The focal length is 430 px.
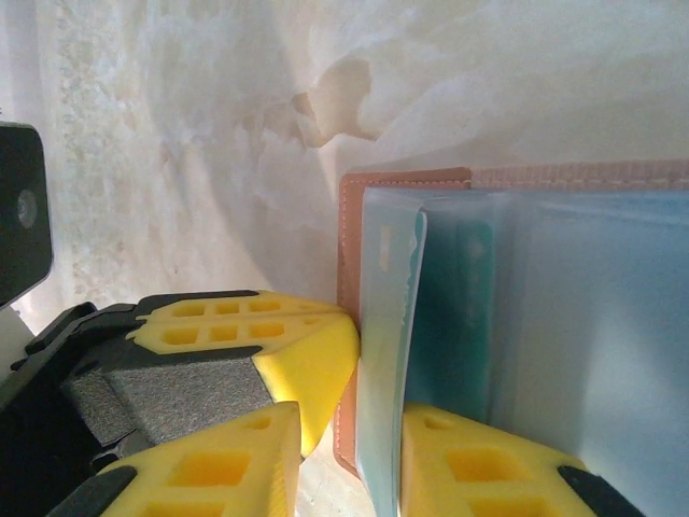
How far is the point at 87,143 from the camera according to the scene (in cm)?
37.0

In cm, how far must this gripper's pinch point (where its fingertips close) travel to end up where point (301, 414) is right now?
2.2

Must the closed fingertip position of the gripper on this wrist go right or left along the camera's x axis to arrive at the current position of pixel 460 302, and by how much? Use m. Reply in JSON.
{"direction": "right", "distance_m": 0.028}

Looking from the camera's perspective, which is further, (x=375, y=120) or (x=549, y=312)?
(x=375, y=120)

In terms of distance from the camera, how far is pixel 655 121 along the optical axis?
0.263 ft

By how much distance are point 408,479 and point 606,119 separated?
0.267 ft

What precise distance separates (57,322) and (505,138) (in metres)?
0.15

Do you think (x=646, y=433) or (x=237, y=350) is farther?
(x=237, y=350)

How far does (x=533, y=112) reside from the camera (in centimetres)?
9.6

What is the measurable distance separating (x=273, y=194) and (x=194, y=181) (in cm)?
7.5

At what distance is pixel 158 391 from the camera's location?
10.1cm

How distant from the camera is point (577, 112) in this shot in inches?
3.52

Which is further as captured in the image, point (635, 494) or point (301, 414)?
point (301, 414)

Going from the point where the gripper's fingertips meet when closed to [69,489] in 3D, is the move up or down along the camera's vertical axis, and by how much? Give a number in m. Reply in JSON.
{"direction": "down", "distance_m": 0.018}

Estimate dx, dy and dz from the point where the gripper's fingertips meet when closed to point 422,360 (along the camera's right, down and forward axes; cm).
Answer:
(2.0, -0.9, 2.1)

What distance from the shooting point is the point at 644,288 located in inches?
3.07

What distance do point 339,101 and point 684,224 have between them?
10.3cm

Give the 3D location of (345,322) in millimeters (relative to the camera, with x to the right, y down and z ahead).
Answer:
(0, 18, 130)

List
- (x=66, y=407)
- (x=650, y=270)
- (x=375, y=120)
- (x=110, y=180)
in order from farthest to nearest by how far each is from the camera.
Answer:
(x=110, y=180) → (x=375, y=120) → (x=66, y=407) → (x=650, y=270)

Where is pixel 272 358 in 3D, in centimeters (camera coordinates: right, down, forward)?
(-1.8, 2.4, 10.6)

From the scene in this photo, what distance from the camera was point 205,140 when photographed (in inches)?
8.32

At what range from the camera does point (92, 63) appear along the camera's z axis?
1.116 ft

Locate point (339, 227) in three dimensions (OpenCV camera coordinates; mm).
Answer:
(-2, -12, 146)

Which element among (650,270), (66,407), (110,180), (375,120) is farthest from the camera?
(110,180)

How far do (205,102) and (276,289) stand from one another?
0.337ft

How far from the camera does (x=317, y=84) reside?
0.486 ft

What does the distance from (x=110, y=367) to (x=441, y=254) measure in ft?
0.28
